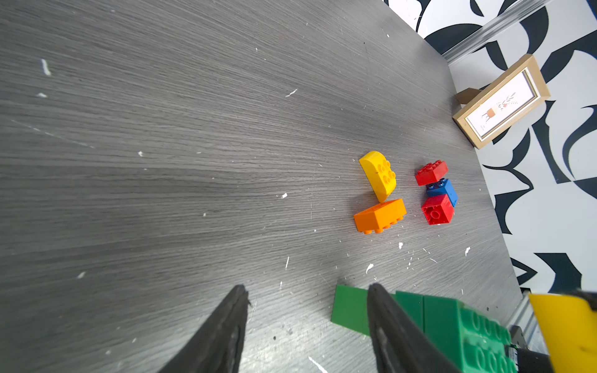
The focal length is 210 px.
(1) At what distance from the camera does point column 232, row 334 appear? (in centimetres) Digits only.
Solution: 8.2
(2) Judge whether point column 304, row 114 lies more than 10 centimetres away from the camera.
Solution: yes
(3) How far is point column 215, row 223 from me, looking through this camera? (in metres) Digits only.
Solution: 0.161
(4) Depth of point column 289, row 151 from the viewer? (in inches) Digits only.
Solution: 8.7
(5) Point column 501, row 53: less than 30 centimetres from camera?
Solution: no
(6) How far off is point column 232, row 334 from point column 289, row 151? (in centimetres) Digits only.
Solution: 16.3
